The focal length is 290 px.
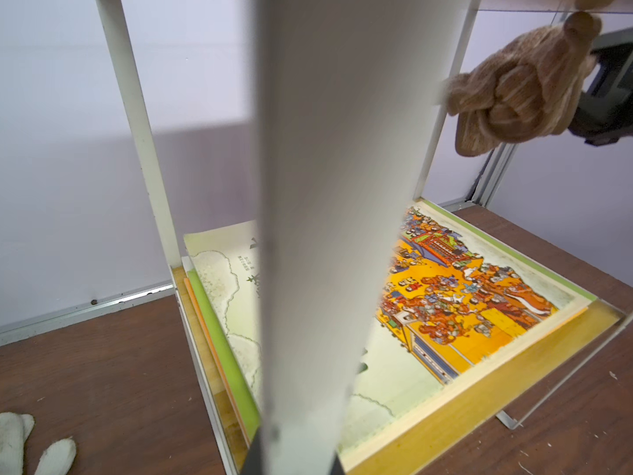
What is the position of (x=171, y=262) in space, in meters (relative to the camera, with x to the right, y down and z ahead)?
(-0.120, 0.020, 0.230)

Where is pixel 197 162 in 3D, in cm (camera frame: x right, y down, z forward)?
(-16.8, -9.7, 39.9)

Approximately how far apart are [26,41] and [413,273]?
1.333ft

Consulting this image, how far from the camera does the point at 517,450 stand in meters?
0.313

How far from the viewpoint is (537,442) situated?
1.055 ft

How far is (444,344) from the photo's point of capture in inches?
7.42

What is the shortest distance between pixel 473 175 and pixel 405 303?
2.161 feet

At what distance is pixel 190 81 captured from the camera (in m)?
0.348

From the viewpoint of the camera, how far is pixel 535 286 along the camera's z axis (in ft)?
0.775

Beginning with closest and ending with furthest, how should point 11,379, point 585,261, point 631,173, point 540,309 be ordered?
point 540,309 → point 11,379 → point 631,173 → point 585,261

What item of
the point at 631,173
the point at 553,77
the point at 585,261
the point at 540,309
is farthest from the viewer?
the point at 585,261

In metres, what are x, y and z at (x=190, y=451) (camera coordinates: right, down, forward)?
(-0.126, 0.199, 0.272)

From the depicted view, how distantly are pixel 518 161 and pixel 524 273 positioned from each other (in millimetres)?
558

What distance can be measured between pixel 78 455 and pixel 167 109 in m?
0.363

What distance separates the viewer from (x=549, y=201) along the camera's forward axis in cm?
65.8

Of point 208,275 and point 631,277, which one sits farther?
point 631,277

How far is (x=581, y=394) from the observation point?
372 mm

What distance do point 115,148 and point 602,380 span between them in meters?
0.648

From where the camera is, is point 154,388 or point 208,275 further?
point 154,388

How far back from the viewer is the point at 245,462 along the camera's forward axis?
0.068m

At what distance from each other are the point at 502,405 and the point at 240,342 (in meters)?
0.149

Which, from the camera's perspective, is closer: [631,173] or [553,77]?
[553,77]

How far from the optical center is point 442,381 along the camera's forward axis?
0.170 m
